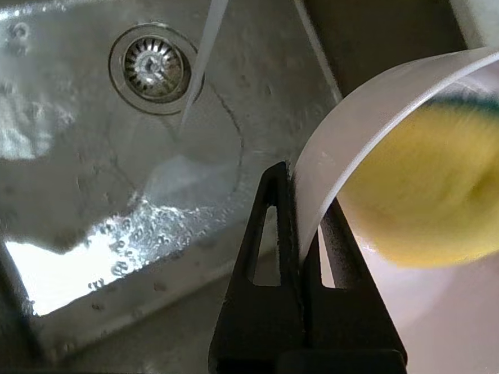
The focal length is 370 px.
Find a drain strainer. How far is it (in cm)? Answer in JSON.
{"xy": [153, 53], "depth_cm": 46.7}
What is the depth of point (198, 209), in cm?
46.2
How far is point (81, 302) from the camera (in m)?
0.404
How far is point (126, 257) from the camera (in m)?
0.427
